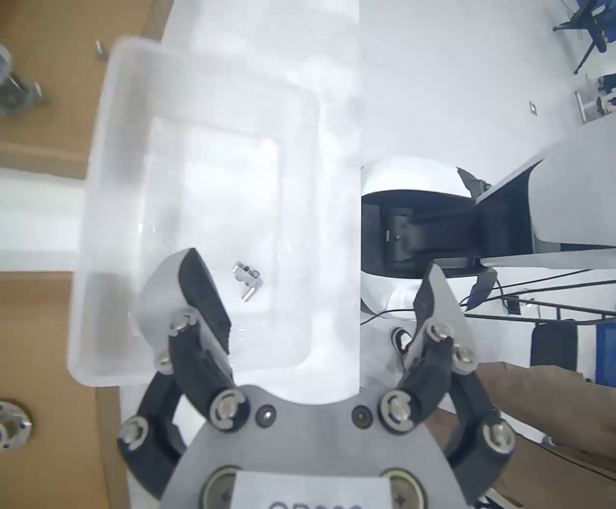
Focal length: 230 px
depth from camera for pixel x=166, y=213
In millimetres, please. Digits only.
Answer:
280
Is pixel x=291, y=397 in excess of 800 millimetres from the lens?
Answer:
no
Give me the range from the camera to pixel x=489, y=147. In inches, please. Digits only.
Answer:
57.1
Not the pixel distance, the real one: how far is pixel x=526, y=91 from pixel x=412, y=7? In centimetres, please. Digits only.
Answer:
116.2
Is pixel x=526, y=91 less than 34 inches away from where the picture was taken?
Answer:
no
